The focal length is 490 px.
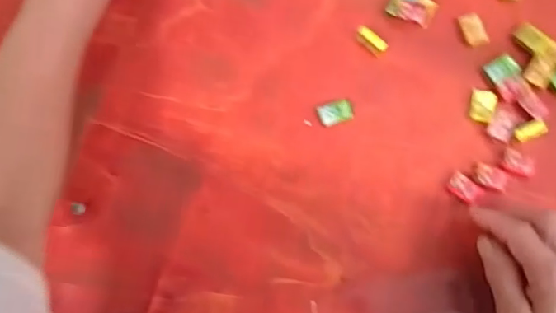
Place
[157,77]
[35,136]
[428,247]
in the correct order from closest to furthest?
[35,136], [428,247], [157,77]

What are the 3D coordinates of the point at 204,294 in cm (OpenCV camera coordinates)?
(-6.1, 11.4, 40.6)

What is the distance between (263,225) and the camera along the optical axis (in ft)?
1.354

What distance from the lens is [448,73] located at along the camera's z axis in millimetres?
419

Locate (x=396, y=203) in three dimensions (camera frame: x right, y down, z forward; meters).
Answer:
(0.098, 0.038, 0.406)

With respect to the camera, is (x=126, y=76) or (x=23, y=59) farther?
(x=126, y=76)

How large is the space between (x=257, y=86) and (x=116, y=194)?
0.154 meters

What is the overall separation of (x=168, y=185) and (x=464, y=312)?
0.851 feet

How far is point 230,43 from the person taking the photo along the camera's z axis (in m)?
0.446

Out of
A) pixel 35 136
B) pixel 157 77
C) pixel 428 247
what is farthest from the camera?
pixel 157 77

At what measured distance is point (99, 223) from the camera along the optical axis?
0.419 meters

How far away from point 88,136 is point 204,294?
6.61 inches

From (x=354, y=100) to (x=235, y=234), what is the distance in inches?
5.99

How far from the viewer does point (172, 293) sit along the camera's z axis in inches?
16.07

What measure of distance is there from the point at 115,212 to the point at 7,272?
0.148 m

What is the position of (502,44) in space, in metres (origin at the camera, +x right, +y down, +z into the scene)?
(0.191, -0.095, 0.420)

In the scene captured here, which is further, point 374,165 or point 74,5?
point 374,165

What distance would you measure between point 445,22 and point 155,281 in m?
0.330

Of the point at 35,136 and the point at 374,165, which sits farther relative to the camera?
the point at 374,165

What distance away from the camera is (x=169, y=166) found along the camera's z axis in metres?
0.423

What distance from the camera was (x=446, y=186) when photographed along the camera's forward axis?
0.404 m

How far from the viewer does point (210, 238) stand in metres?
0.413

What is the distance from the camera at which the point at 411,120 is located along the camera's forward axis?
1.364 feet
